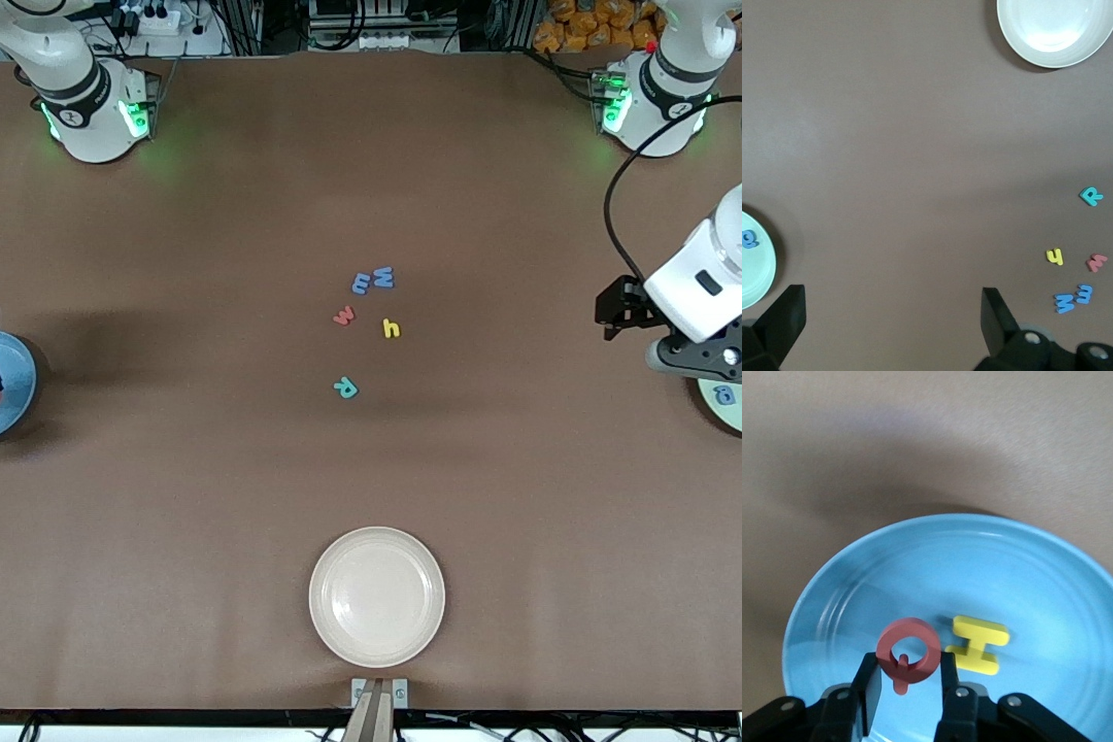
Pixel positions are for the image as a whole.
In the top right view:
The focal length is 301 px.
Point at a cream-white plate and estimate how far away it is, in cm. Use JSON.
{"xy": [1057, 31], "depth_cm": 49.0}
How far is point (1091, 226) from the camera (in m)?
0.55
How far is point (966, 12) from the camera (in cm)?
48.6
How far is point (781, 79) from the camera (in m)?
0.49
